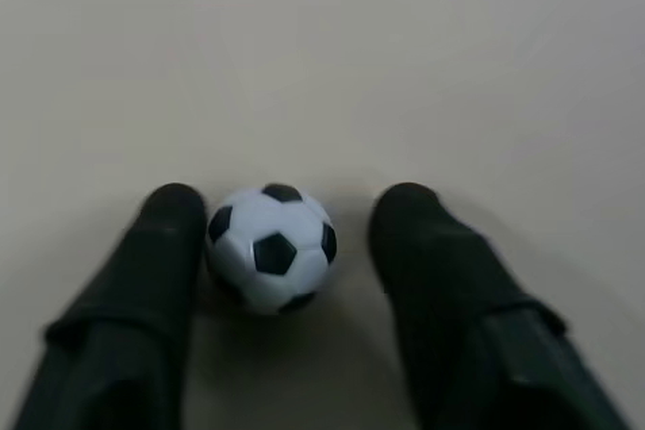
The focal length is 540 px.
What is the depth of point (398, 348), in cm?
8.7
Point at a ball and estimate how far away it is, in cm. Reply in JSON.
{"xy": [271, 248], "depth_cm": 8.6}
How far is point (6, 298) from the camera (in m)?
0.091
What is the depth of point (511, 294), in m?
0.071
